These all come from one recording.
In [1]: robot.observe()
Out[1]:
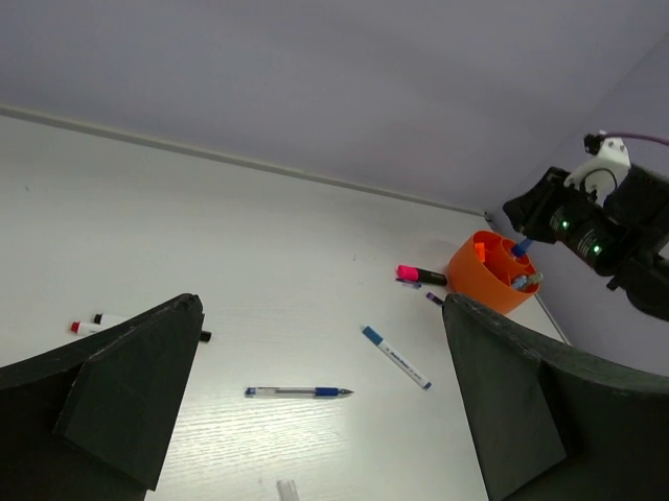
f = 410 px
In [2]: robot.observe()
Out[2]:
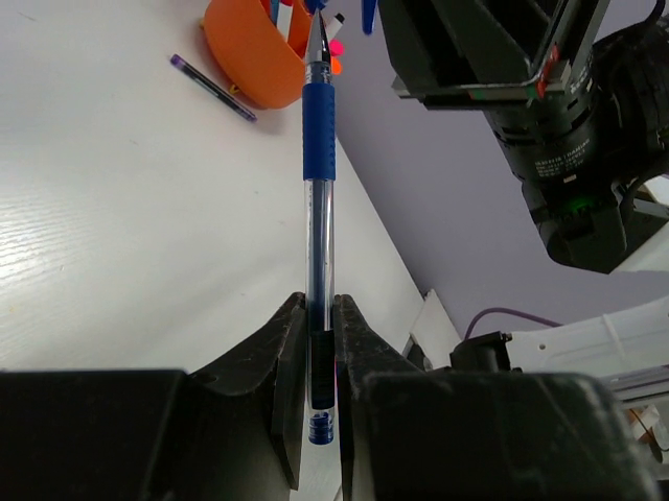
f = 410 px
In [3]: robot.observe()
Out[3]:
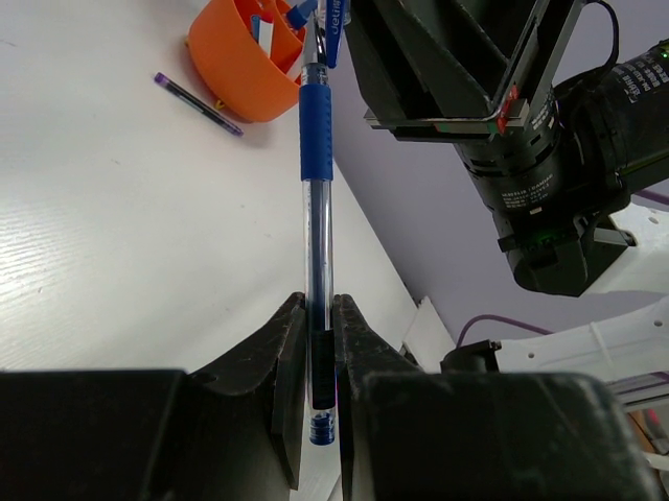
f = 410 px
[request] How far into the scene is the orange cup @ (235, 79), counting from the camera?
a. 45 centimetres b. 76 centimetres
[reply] a
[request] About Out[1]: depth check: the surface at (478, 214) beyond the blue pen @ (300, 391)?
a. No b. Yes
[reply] b
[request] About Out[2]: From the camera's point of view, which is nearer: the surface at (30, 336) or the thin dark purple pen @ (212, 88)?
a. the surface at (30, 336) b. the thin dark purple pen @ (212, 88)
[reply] a
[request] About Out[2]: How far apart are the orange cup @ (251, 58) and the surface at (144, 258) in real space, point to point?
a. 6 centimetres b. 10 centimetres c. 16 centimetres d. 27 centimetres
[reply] d
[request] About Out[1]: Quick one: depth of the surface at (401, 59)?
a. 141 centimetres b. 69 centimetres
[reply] b
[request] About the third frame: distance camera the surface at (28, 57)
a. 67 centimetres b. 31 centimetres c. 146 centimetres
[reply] b
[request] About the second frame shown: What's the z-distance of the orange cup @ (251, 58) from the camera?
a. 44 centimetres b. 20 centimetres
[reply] a
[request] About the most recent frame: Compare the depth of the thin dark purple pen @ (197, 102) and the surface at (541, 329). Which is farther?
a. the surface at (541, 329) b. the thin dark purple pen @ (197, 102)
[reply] a
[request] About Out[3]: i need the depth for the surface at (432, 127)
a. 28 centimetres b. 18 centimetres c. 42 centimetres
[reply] b
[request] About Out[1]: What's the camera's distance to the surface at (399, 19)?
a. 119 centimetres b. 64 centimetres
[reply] b
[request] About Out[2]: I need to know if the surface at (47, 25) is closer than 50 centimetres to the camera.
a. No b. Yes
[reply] b
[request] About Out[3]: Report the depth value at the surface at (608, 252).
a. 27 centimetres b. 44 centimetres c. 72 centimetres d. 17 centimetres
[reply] a
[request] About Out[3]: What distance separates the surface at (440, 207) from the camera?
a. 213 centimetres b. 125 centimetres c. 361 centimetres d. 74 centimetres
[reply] d
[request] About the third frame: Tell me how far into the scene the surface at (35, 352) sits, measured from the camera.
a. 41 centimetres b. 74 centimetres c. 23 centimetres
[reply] c
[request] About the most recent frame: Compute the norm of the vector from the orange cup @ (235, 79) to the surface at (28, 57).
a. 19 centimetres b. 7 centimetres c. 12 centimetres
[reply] a
